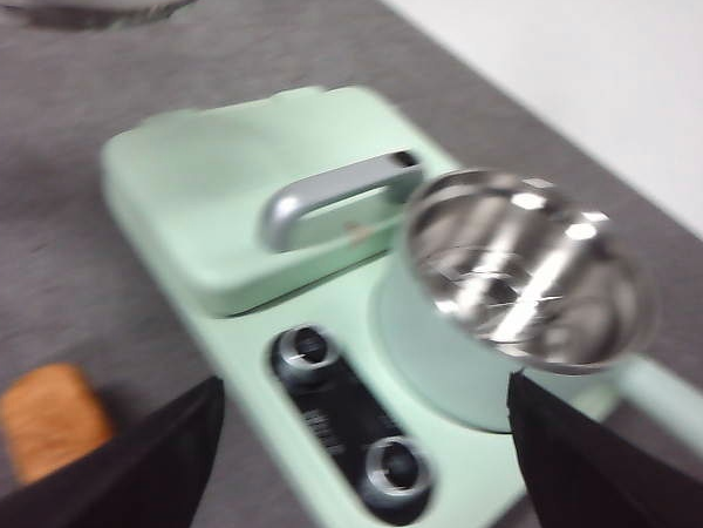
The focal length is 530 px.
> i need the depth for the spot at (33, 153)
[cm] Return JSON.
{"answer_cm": 47.8}
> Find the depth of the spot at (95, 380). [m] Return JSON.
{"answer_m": 0.358}
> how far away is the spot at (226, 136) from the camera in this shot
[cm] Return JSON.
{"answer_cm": 41.5}
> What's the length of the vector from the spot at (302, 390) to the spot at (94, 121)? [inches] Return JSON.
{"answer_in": 14.5}
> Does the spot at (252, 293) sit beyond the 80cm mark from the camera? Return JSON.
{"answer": false}
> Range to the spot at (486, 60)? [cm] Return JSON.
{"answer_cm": 77.8}
